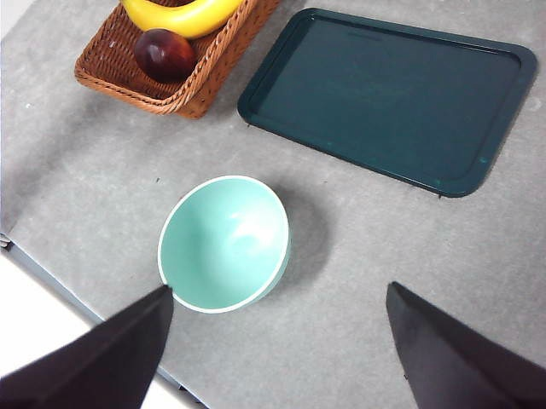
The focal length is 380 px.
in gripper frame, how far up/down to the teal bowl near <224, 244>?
down 10.0 centimetres
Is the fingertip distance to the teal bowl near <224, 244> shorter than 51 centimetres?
yes
